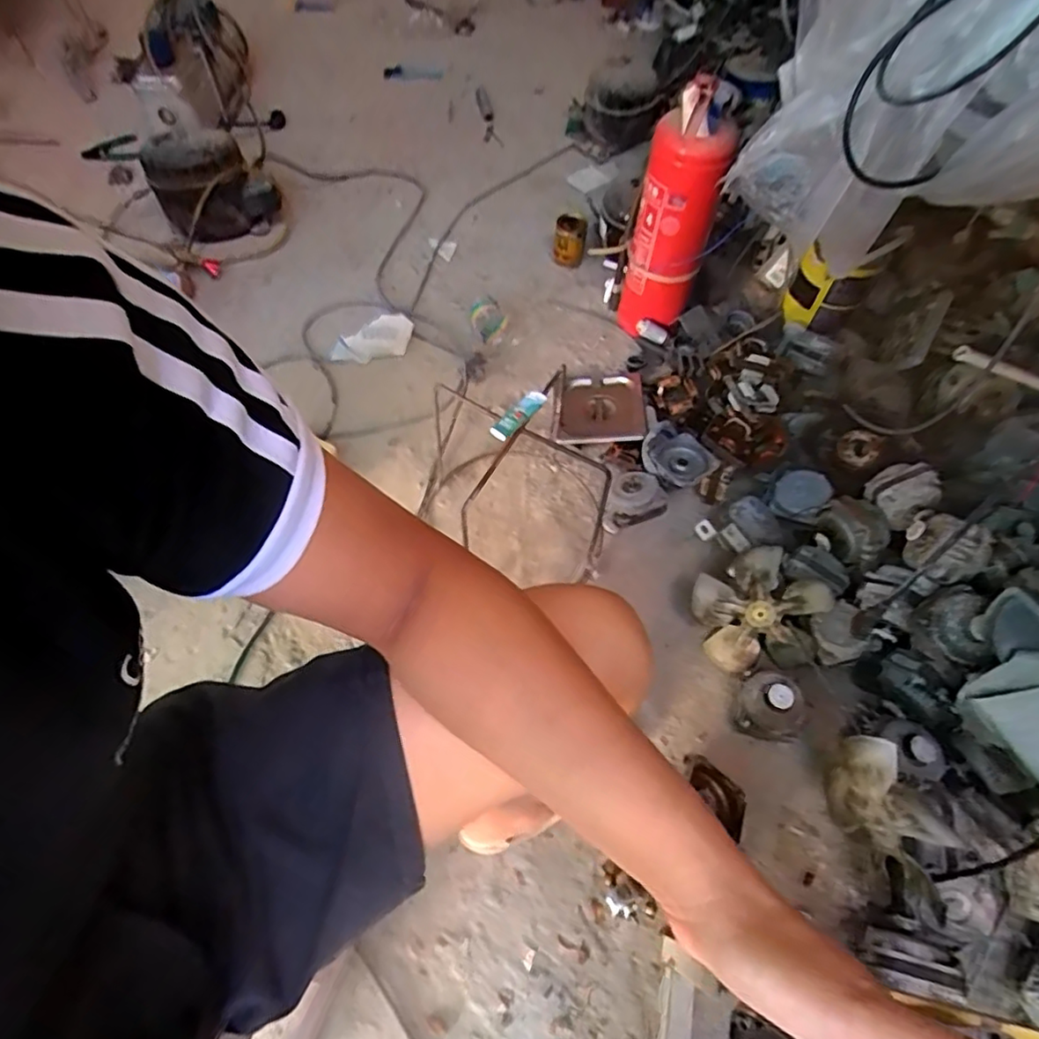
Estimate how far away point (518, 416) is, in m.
0.731
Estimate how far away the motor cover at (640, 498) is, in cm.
97.8
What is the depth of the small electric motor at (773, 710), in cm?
81.1
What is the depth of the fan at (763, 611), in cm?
83.9
